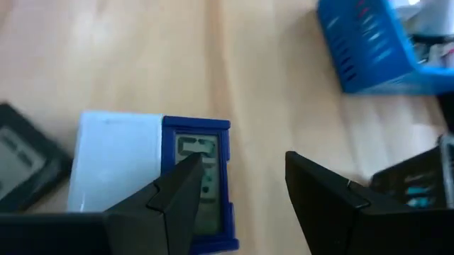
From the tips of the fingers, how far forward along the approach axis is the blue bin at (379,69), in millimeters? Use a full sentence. Projected onto the approach axis, the distance from the fingertips to the blue bin at (379,69) comes to 57 mm.
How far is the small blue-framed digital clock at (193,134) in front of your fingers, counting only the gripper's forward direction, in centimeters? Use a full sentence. The along-axis distance from the fingertips to the small blue-framed digital clock at (193,134) works out to 0.6 cm.
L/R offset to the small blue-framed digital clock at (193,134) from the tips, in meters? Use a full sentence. The side offset from the fingertips to the small blue-framed digital clock at (193,134) works out to 0.026 m left.
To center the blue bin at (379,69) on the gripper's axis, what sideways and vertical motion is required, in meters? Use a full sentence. To line the gripper up with the blue bin at (379,69) in its own frame, it should move 0.089 m right and 0.038 m up.
